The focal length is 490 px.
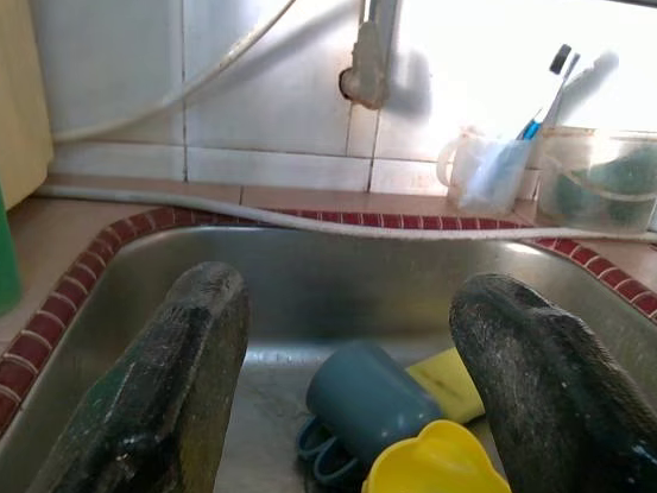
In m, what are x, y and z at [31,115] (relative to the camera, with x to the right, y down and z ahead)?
(-0.231, -0.102, 0.367)

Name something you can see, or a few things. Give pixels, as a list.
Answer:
- wall tiles (553, 38)

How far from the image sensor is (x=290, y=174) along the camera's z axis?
1.620 ft

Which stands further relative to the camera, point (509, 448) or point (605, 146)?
point (605, 146)

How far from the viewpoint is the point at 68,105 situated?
43.5 cm

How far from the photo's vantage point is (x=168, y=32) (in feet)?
1.391

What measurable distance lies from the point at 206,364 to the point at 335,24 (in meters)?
0.433

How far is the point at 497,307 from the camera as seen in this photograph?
0.086 meters

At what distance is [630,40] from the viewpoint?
483 millimetres

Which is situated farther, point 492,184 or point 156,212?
point 492,184

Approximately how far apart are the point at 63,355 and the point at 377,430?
217mm

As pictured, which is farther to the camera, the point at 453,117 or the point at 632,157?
the point at 453,117

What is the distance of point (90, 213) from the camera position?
388 mm

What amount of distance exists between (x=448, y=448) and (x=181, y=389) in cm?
30.5

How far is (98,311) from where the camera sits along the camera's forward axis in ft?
1.023

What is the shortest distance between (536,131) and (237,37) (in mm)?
288

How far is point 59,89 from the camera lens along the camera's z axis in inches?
16.87

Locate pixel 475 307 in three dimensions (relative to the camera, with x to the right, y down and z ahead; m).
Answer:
(0.029, 0.012, 0.093)
